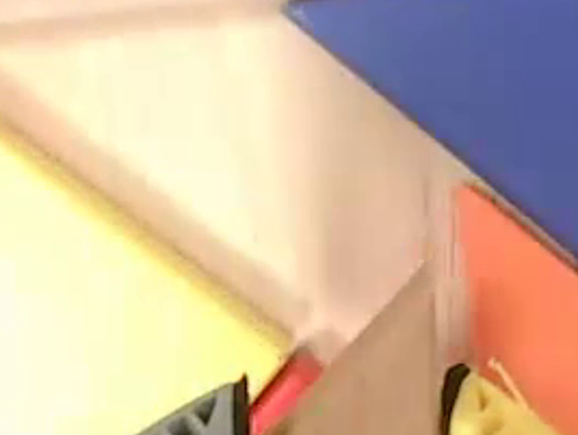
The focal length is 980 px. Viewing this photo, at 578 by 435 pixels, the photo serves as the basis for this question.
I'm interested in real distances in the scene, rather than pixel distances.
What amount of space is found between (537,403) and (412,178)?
3.8 centimetres

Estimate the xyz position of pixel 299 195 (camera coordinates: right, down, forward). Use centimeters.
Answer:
(0.1, -0.3, 13.4)

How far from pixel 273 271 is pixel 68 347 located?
31 mm

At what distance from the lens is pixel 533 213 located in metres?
0.13

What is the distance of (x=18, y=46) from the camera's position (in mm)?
129

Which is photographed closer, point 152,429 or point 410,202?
point 152,429

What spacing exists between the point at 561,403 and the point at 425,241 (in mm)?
32

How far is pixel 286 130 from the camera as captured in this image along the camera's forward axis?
13.2cm

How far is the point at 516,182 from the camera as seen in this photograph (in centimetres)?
13.3

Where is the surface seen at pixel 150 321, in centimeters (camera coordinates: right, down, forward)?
(-1.9, 1.4, 13.7)

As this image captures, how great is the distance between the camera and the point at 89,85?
0.427 ft

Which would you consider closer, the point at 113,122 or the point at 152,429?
the point at 152,429

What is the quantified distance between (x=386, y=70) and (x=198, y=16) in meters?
0.03

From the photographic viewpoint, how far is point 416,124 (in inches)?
5.19

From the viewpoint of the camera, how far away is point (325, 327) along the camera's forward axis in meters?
0.14

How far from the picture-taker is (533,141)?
131 mm

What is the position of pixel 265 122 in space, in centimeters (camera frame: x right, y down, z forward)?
(-0.3, -1.3, 13.1)

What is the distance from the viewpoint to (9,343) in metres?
0.14

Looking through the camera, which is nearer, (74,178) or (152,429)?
(152,429)

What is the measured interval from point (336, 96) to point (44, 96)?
0.04 meters

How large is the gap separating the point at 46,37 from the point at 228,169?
29 millimetres
